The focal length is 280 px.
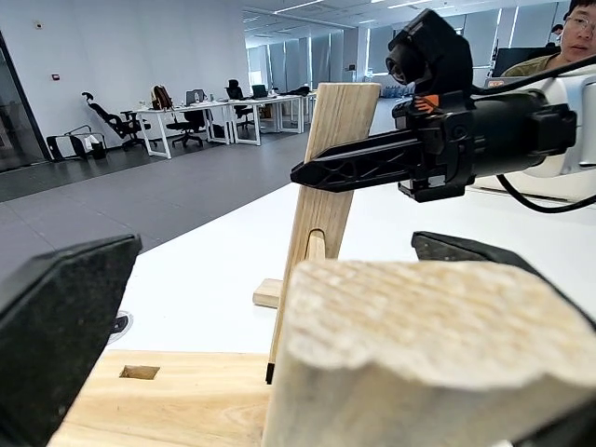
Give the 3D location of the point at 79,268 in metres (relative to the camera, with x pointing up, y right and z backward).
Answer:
(-0.007, -0.044, -0.058)

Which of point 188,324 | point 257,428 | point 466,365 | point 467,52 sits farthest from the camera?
point 188,324

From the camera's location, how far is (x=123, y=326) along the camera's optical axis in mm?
360

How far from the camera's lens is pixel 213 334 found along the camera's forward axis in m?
0.34

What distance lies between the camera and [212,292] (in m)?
0.41

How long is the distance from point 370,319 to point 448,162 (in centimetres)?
15.5

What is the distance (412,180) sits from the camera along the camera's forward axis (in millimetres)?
173

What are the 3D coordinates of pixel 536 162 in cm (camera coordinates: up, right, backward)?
(4.4, 14.9, -17.3)

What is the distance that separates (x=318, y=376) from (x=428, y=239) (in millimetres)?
63

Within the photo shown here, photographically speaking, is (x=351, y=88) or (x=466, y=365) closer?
(x=466, y=365)

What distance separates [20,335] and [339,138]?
17.4cm

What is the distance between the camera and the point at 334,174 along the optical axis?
17.8 cm

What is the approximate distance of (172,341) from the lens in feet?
1.10

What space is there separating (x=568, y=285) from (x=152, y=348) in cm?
52.9

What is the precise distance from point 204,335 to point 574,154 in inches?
14.39

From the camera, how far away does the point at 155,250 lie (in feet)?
1.75

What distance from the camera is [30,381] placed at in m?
0.05

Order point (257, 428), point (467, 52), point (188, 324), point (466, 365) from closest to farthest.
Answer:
point (466, 365)
point (467, 52)
point (257, 428)
point (188, 324)

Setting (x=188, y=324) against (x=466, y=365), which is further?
(x=188, y=324)

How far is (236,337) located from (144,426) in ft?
0.41

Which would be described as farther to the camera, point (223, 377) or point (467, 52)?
point (223, 377)

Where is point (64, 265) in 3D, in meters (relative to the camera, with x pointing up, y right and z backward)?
(-0.006, -0.044, -0.054)

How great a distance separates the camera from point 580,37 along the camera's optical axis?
0.87m
